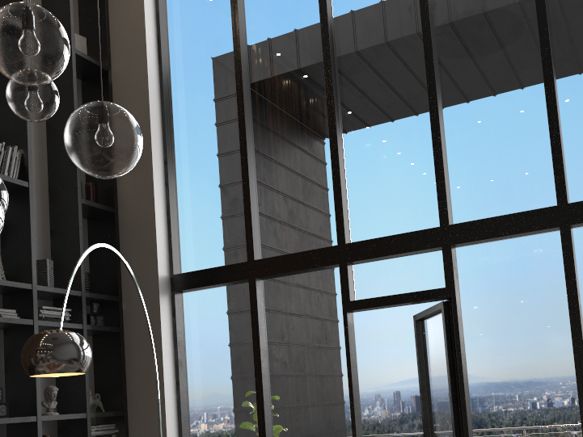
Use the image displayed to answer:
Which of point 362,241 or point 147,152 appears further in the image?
point 147,152

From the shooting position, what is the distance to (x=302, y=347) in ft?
19.0

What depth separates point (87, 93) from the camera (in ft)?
23.2

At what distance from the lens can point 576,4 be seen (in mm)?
5285

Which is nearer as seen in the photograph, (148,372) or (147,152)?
(148,372)

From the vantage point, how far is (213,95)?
675cm

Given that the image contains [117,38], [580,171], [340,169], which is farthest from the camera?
[117,38]

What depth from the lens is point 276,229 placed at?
615 cm

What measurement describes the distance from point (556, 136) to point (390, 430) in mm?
19379

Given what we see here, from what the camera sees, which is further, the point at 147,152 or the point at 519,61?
the point at 147,152

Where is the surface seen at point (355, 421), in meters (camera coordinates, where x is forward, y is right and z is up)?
(5.33, 0.49, -1.57)

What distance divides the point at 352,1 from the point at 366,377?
18745 mm

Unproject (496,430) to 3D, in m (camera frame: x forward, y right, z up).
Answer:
(4.90, 1.48, -1.52)

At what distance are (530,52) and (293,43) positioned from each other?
2.05 metres

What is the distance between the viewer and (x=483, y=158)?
5377 mm

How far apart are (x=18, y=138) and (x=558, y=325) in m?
4.44

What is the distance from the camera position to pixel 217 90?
6741mm

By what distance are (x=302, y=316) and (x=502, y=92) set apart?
234cm

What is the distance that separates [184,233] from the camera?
662 centimetres

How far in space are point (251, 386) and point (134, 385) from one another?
1.08 m

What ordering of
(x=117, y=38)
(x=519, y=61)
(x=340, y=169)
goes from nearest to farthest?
(x=519, y=61) → (x=340, y=169) → (x=117, y=38)

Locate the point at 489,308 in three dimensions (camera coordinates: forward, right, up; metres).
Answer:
(5.11, 1.46, -0.65)

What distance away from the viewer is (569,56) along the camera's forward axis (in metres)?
5.23
